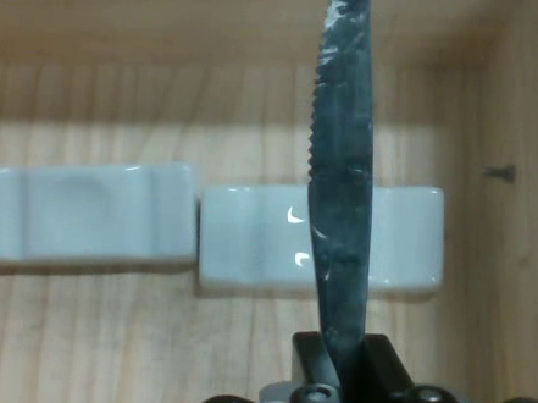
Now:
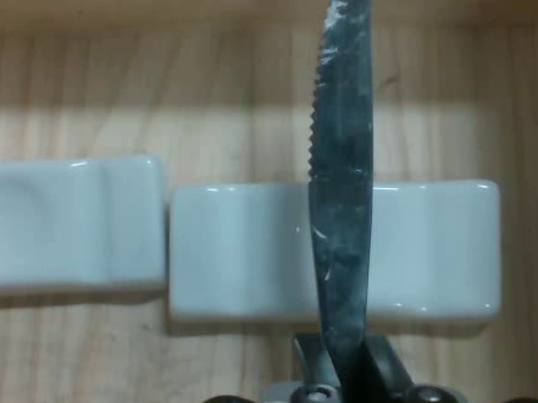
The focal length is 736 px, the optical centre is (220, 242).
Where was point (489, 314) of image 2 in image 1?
[435, 285]
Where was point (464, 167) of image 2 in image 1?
[423, 176]
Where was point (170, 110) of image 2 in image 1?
[201, 127]
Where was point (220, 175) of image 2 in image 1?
[238, 178]
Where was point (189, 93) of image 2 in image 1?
[216, 114]
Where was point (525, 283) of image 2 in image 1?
[464, 264]
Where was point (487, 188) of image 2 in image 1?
[436, 193]
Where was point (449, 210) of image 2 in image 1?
[407, 209]
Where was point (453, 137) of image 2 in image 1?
[416, 152]
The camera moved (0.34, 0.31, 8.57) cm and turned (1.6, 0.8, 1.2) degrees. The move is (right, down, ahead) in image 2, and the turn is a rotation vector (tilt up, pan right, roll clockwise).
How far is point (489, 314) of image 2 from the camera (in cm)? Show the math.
Match in image 1: (435, 285)
Lens distortion: small
With the camera's turn undone = (435, 285) rotated by (-1.6, -0.8, -1.2) degrees = (425, 301)
Disparity in x = 425 - 489 = -64 px
Pixels from centre = 425 - 220 = 205 px
Depth = (focal length * move right - pixels from centre * move ahead) / disparity = (736 * 0.34 - 205 * 8.57) / (-64) = (250.24 - 1756.85) / (-64) = -1506.61 / (-64) = 23.5 cm
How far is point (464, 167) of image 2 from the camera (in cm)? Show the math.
Match in image 1: (423, 176)
Lens distortion: small
With the camera's turn undone = (423, 176) rotated by (-1.6, -0.8, -1.2) degrees = (410, 193)
Disparity in x = 410 - 464 = -54 px
Pixels from centre = 410 - 220 = 190 px
Depth = (focal length * move right - pixels from centre * move ahead) / disparity = (736 * 0.34 - 190 * 8.57) / (-54) = (250.24 - 1628.3) / (-54) = -1378.06 / (-54) = 25.5 cm
